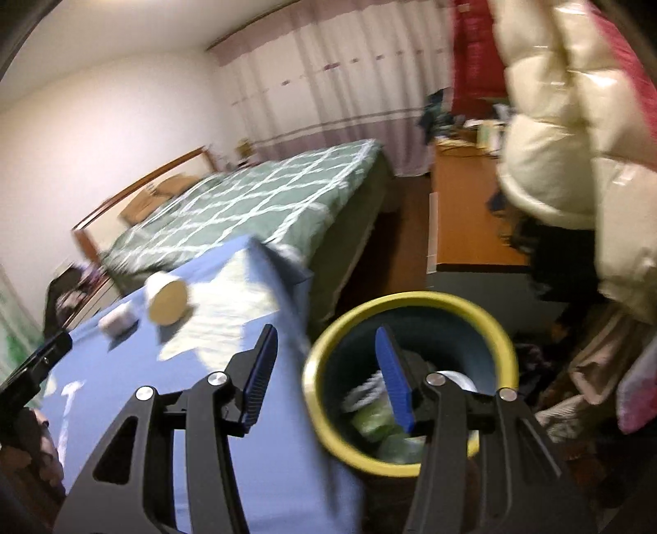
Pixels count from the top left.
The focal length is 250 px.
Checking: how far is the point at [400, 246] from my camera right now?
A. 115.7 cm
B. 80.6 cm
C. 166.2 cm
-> C
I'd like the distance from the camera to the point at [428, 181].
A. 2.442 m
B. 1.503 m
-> A
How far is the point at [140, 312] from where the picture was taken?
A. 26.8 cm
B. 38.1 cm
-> B
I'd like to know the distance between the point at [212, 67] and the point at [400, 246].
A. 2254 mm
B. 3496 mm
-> B
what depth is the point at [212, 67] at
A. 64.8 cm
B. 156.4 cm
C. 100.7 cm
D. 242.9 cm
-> D
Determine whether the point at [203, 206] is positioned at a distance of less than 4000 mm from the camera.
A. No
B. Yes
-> B
